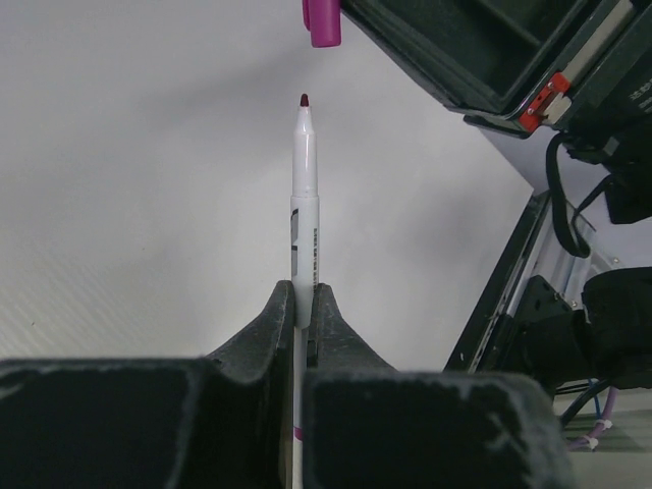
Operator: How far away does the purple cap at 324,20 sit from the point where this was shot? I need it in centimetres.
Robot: 13.6 cm, roughly.
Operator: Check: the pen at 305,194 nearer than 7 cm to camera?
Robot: No
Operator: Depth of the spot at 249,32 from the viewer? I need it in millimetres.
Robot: About 419 mm.
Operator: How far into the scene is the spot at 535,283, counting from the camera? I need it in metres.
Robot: Depth: 0.458 m.
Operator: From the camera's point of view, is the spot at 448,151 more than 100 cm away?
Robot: No
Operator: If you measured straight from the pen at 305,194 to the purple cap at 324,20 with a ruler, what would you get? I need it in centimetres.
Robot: Looks like 6.0 cm.
